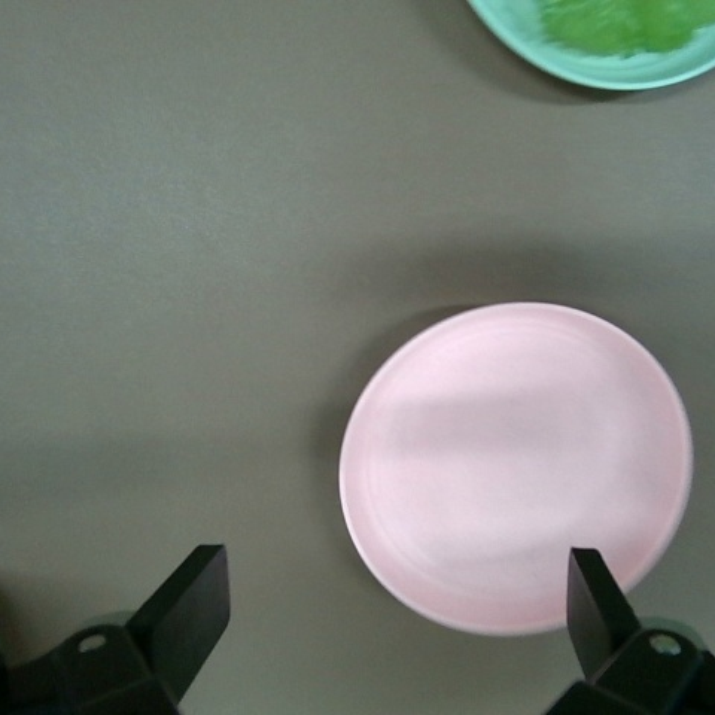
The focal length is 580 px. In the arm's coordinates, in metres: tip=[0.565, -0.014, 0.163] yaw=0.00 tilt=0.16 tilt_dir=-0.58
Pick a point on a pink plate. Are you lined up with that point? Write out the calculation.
Pink plate: at (514, 465)
Where the gripper would land: (375, 422)
Error right in the picture ≈ 0.083 m
Error up in the picture ≈ -0.034 m
Picture right, in the arm's axes = (cos(yaw), sin(yaw)) = (cos(0.00), sin(0.00)) = (1.000, 0.000)
Picture up, in the arm's axes = (-sin(yaw), cos(yaw)) = (0.000, 1.000)
Move = error right × picture right + error up × picture up = 0.083 × (1.000, 0.000) + (-0.034) × (0.000, 1.000) = (0.083, -0.034) m
Target = tip + move = (0.565, -0.014) + (0.083, -0.034) = (0.648, -0.048) m
Length of the move = √(0.083² + (-0.034)²) = 0.090 m
Lined up (within 0.02 m)? 0.090 ≥ 0.02, so no
